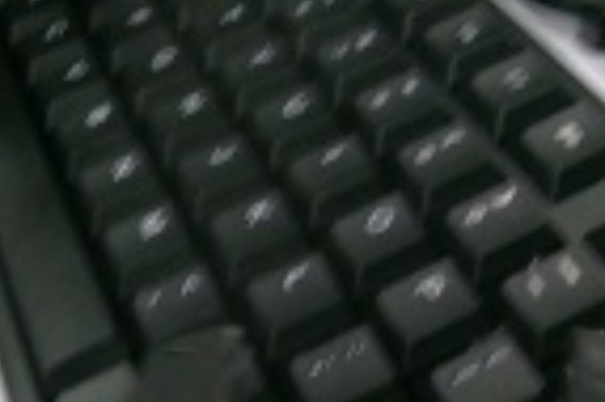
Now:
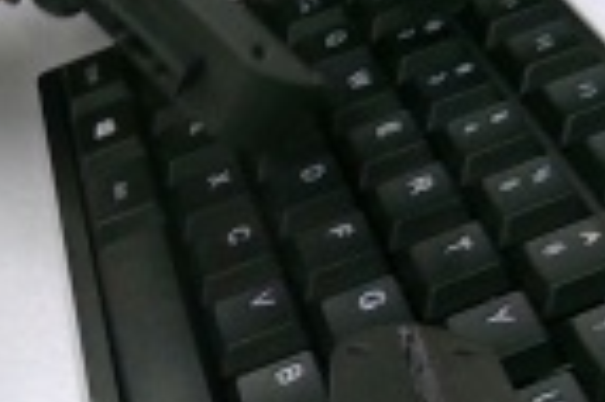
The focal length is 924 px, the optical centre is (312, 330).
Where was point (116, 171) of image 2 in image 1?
out of view
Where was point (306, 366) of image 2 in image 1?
[111, 112]
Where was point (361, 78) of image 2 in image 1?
out of view
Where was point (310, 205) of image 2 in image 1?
[113, 5]
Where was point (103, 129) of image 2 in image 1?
out of view
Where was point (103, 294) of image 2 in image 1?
out of view
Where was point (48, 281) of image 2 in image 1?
out of view
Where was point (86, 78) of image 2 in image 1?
out of view
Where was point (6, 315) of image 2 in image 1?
out of view
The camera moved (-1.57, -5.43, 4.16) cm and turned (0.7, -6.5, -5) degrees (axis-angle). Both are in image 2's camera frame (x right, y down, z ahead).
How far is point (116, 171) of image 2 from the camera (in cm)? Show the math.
In image 1: out of view, so can't triangulate
Estimated depth ≈ 21.1 cm
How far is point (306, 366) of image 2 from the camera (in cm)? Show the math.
In image 1: (111, 112)
Lens distortion: small
Without the rotation = (111, 112) rotated by (-0.7, 6.5, 5) degrees = (238, 116)
Parallax in y = 116 - 366 = -250 px
Pixels from centre = 116 - 330 = -214 px
Depth = (focal length × move down - pixels from centre × move ahead) / parallax = (924 × (-5.43) - (-214) × 4.16) / (-250) = (-5017.32 - (-890.24)) / (-250) = -4127.08 / (-250) = 16.5 cm
